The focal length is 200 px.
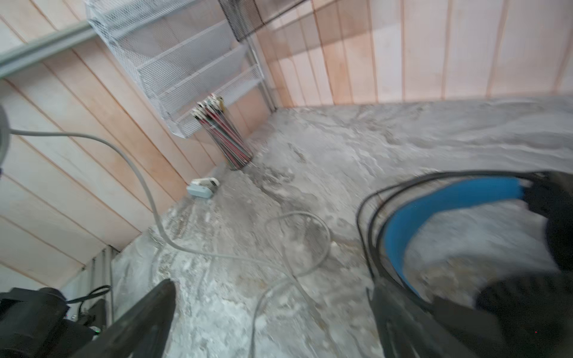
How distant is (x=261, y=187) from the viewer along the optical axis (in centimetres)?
47.4

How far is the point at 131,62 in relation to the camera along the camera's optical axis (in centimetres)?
53.1

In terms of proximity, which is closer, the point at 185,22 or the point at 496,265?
the point at 496,265

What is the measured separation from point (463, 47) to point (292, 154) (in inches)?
15.05

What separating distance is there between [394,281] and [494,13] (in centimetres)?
44.9

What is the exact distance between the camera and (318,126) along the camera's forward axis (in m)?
0.558

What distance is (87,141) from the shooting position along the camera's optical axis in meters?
0.535

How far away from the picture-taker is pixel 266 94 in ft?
2.672

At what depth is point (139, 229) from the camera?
25.65 inches

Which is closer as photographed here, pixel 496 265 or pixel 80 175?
pixel 496 265

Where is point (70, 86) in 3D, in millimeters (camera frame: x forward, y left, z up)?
(498, 501, 207)

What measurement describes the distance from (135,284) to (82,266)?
0.305 metres

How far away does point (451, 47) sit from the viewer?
38.7cm

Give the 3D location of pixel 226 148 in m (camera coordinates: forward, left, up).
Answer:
(0.552, 0.126, 0.070)

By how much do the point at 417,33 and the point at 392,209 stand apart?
0.361 meters

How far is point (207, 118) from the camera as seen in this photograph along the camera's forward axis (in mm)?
503

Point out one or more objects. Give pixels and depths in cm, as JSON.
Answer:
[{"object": "blue-lined headband", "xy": [434, 210], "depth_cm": 24.6}]

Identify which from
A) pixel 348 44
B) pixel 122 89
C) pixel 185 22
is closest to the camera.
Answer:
pixel 348 44
